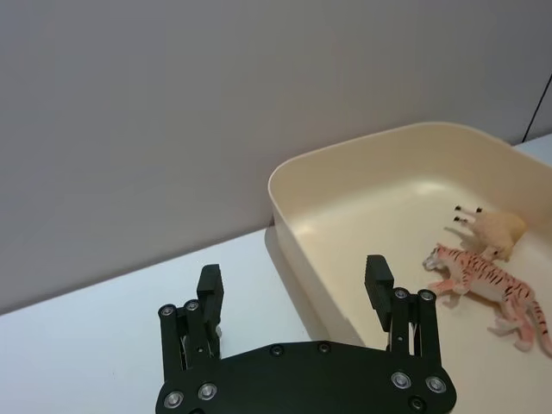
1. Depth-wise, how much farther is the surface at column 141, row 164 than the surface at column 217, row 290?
The gap is 13.2 centimeters.
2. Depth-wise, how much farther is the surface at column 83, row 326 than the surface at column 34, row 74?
The gap is 9.0 centimeters.
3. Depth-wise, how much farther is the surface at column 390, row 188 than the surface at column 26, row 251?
The gap is 11.7 centimeters.
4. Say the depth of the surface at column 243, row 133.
Roughly 32.6 centimeters from the viewpoint.
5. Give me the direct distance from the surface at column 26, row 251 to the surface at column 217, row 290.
About 24.0 centimeters, straight-line.
